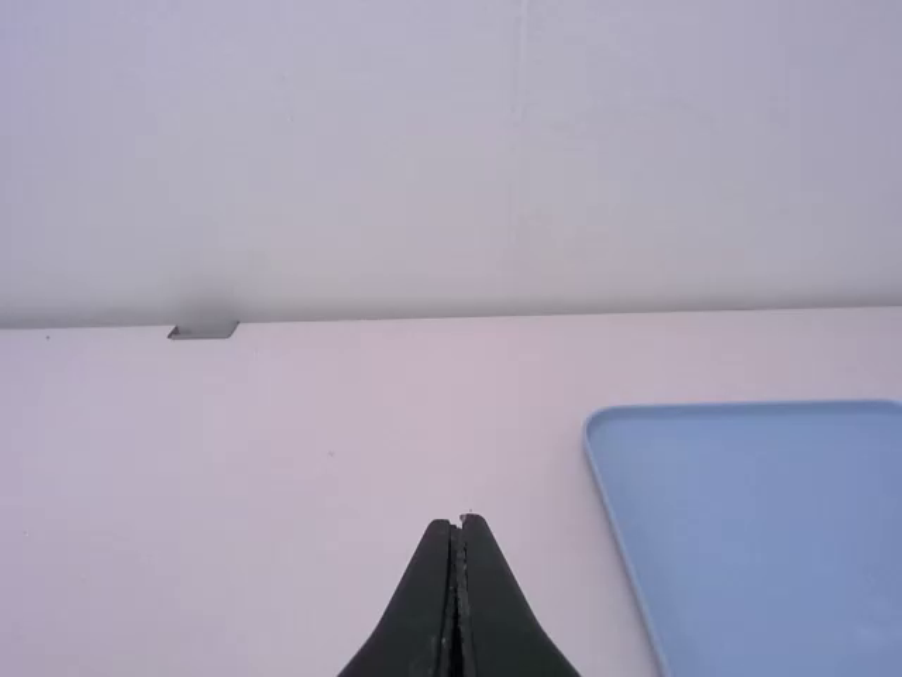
How far does the arm still need to advance before the fingertips are even with the blue tray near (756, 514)?
A: 8 inches
B: 14 inches
A
How far should you strafe to line up with the blue tray?
A: right by 8 inches
B: left by 8 inches
A
